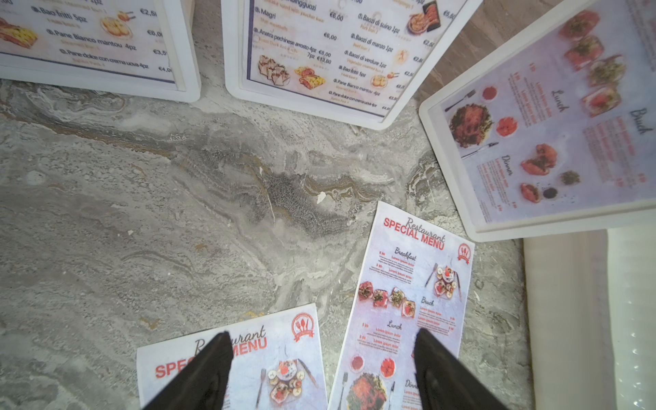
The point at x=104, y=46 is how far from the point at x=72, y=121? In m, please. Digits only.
0.063

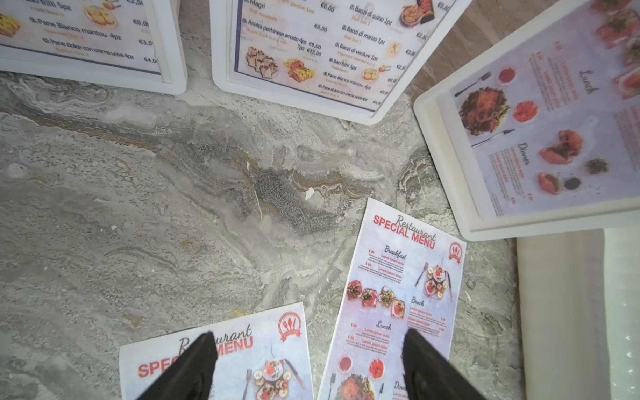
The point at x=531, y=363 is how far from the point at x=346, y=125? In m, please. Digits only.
0.325

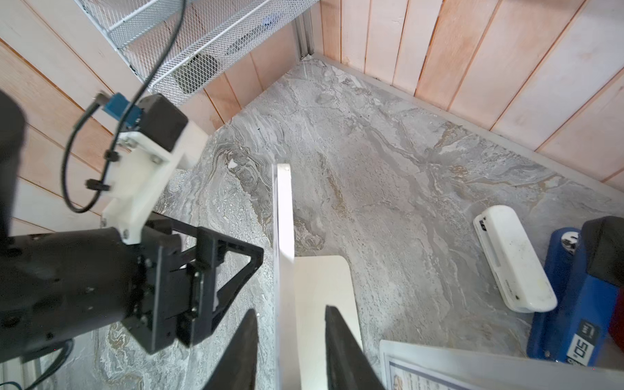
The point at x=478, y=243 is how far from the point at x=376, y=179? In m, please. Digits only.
0.151

